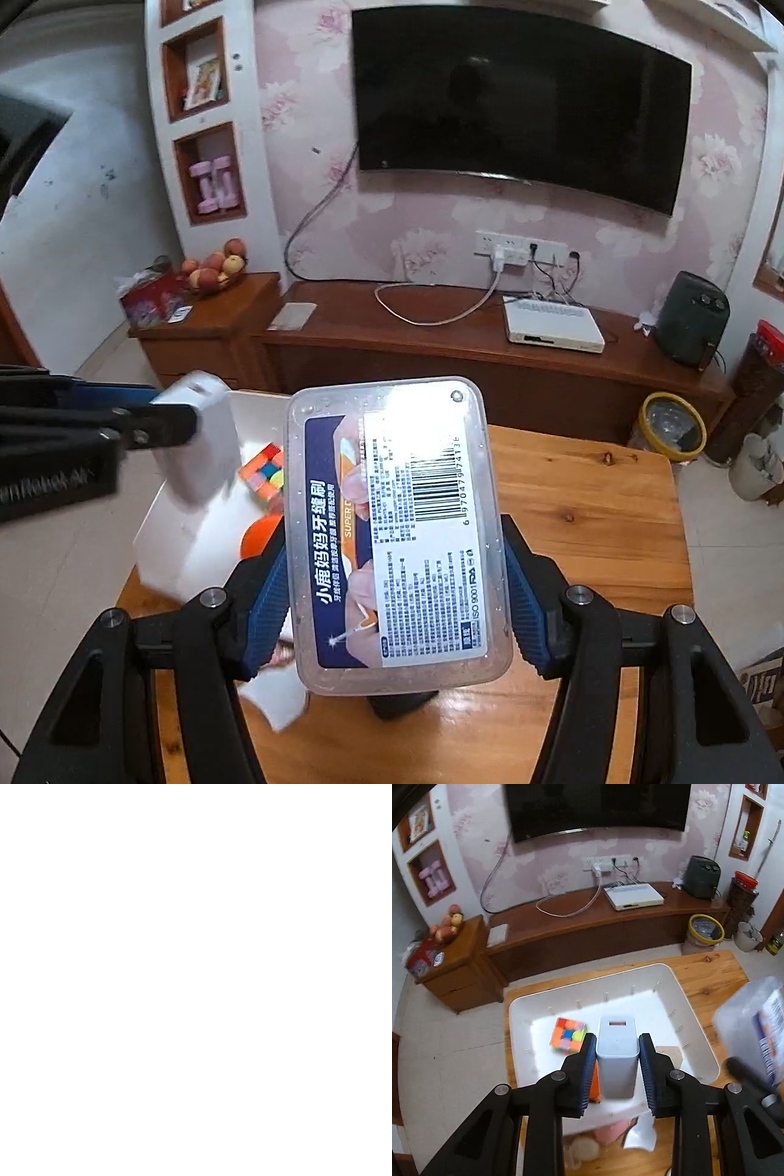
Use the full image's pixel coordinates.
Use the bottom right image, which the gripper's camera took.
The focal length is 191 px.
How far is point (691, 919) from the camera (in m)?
1.134
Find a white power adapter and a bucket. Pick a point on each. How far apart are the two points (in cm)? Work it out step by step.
White power adapter: at (617, 1059), depth ~ 10.6 cm
Bucket: at (704, 932), depth ~ 114.7 cm
Gap in the image plane ~ 73.5 cm
Depth gap = 114.7 - 10.6 = 104.1 cm
Total distance = sqrt(gap in the image plane**2 + depth gap**2) = sqrt(73.5**2 + 104.1**2) = 127.4 cm
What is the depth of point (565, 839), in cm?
84.2
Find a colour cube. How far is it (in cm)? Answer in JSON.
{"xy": [568, 1036], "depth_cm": 31.3}
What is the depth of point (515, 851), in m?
0.782
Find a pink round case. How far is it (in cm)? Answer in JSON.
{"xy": [613, 1132], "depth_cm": 26.2}
